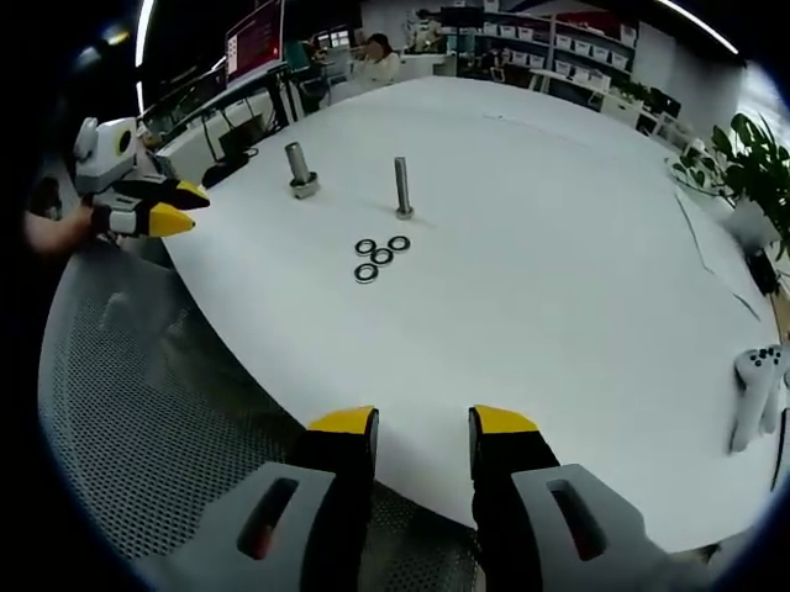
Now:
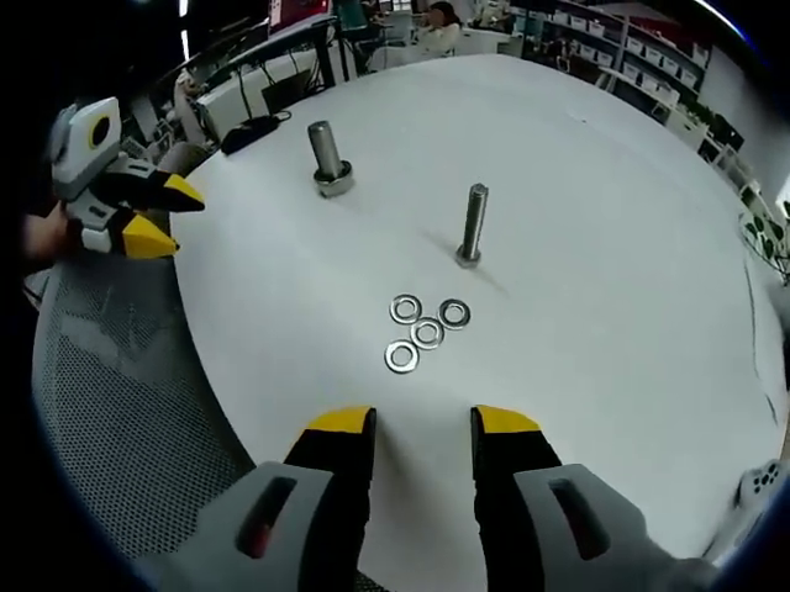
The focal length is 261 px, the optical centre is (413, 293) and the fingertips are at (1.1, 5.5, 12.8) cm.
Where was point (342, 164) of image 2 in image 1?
[310, 174]
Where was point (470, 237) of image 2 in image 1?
[402, 194]
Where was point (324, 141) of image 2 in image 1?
[296, 156]
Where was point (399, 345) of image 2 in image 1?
[362, 267]
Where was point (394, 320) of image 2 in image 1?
[357, 254]
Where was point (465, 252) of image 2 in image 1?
[402, 209]
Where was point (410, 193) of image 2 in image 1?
[361, 186]
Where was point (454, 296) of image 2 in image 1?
[398, 234]
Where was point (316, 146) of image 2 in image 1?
[292, 160]
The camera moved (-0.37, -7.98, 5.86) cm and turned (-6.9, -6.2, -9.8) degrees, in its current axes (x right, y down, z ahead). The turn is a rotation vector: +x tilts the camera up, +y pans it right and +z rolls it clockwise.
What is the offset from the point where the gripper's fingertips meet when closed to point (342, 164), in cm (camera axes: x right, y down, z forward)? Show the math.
In image 1: (310, 174)
Lens distortion: too large to triangulate
Depth by eye ≈ 21.0 cm
Right of the camera ≈ -6.4 cm
Down from the camera ≈ -11.8 cm
Offset = (right, down, depth) - fingertips = (-6.4, -11.8, 21.0) - (1.1, 5.5, 12.8) = (-7.5, -17.3, 8.2) cm
Between the fingers? no
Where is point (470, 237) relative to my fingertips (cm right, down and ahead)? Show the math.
In image 1: (402, 194)
Lens distortion: too large to triangulate
Depth by eye ≈ 15.0 cm
Right of the camera ≈ 3.4 cm
Down from the camera ≈ -3.4 cm
Offset = (right, down, depth) - fingertips = (3.4, -3.4, 15.0) - (1.1, 5.5, 12.8) = (2.3, -8.9, 2.2) cm
Between the fingers? no
